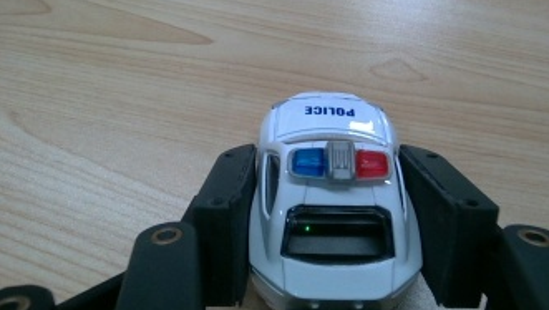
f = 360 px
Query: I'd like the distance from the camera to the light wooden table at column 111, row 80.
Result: Estimated at 13.7 cm.
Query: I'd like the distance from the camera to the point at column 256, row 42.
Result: Estimated at 14.3 cm.
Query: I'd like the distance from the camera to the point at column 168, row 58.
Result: Estimated at 14.1 cm.
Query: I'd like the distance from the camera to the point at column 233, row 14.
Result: Estimated at 15.1 cm.
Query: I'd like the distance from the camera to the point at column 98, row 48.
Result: Estimated at 14.5 cm.
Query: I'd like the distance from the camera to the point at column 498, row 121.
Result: Estimated at 12.2 cm.
